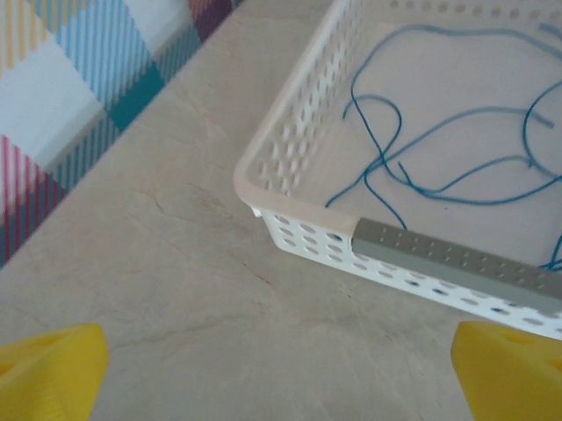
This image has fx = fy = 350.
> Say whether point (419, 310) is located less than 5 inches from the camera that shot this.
no
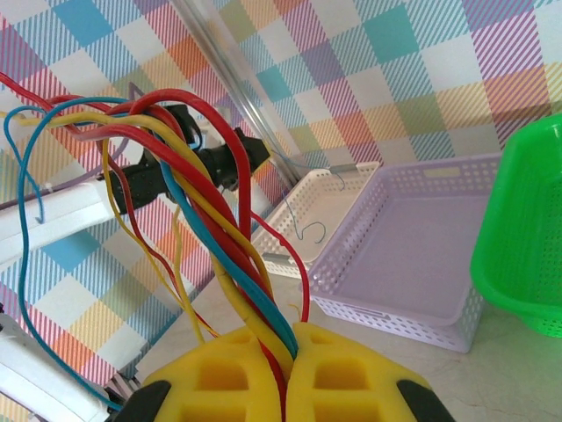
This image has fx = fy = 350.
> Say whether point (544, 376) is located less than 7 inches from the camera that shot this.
no
